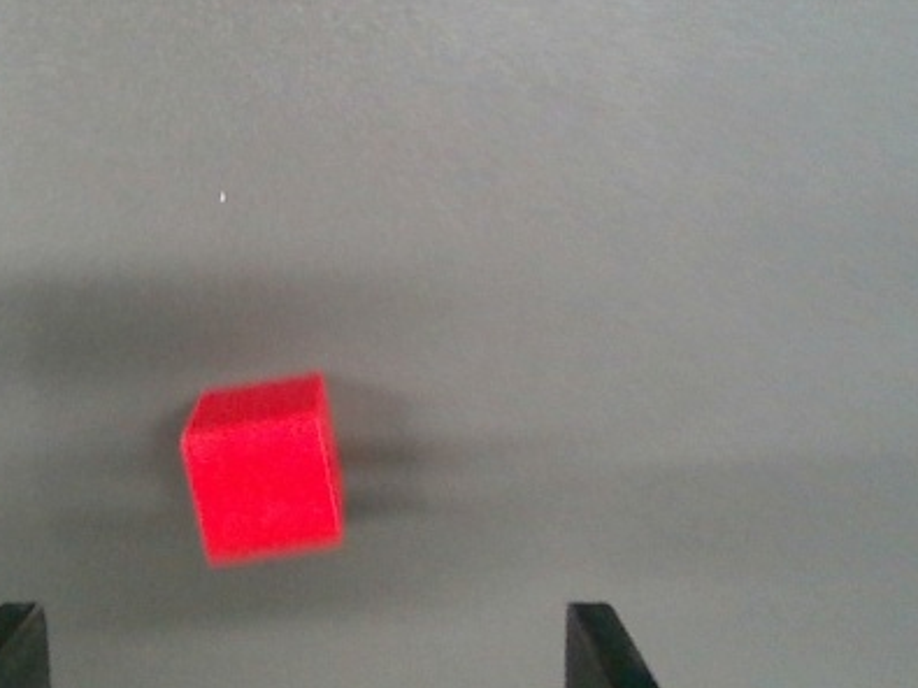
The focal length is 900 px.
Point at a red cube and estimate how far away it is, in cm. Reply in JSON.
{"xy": [256, 442], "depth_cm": 21.6}
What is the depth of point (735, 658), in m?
0.281
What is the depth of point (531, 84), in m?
0.240
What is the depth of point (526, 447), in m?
0.263
